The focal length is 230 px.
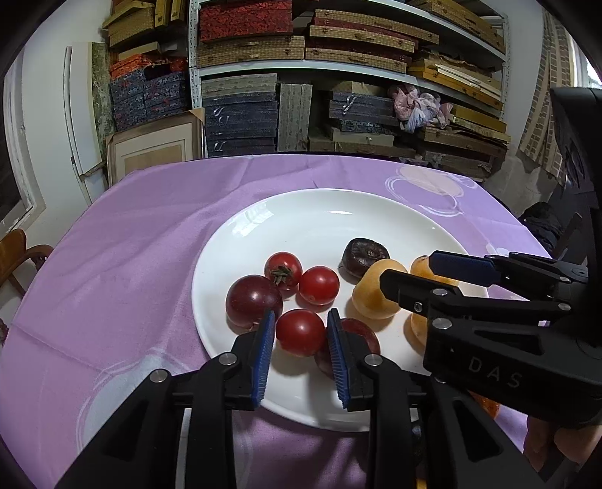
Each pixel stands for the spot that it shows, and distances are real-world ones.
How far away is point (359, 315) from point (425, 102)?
52.32 inches

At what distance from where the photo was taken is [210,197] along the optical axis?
346 mm

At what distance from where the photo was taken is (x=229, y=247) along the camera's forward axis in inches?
8.24

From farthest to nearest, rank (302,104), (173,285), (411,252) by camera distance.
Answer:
(302,104) → (411,252) → (173,285)

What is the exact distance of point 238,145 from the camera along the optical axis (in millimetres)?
1169

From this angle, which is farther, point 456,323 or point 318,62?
point 318,62

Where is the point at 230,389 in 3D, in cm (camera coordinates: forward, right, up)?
(6.3, -2.3, -4.7)

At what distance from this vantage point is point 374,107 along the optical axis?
1058 mm

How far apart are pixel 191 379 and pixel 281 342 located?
0.06m

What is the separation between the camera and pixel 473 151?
42.67 inches

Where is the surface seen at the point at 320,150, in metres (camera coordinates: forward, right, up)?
(1.201, 0.108, 0.519)

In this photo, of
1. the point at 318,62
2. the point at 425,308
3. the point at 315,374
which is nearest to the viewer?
the point at 425,308

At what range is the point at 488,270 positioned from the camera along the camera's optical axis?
0.377 feet

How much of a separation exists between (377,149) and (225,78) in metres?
0.92

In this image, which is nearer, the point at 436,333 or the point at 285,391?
the point at 436,333

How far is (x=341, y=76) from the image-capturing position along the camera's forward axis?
104.0 cm

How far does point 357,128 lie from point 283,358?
1244 millimetres

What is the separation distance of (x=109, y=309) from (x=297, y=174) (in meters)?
0.36

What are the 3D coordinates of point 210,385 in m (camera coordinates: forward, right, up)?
(0.060, -0.029, -0.045)

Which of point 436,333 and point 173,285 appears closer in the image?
point 436,333

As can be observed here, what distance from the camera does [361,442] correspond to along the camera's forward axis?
10.3 centimetres

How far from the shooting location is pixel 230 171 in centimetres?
43.1

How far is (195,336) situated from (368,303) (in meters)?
0.13
